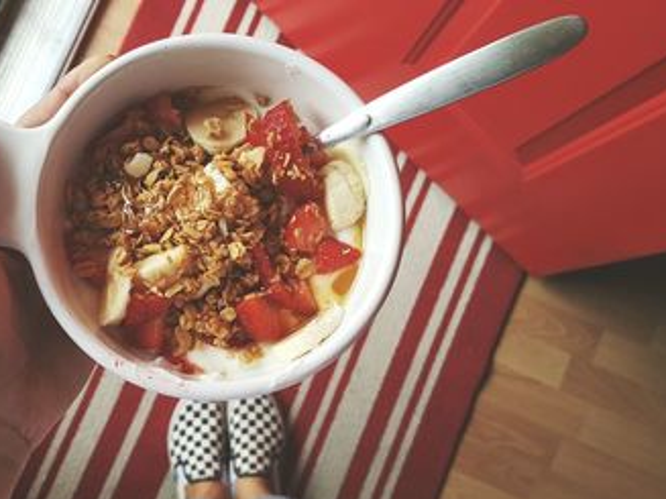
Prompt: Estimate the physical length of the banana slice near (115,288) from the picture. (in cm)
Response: about 3.0 cm

